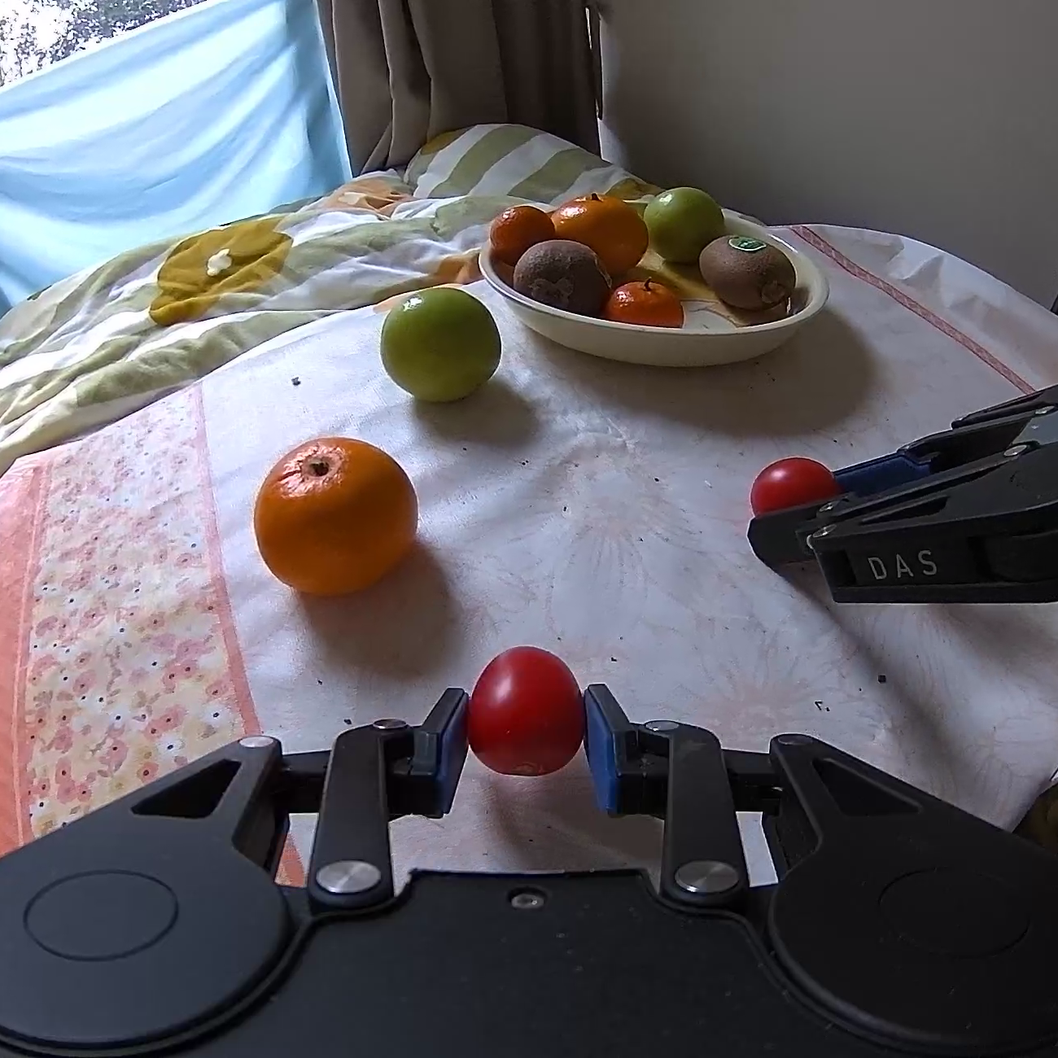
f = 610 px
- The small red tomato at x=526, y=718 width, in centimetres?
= 2.7
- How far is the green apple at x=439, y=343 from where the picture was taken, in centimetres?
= 25.5
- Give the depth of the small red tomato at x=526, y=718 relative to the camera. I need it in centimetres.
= 13.4
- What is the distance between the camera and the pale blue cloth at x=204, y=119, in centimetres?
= 98.6
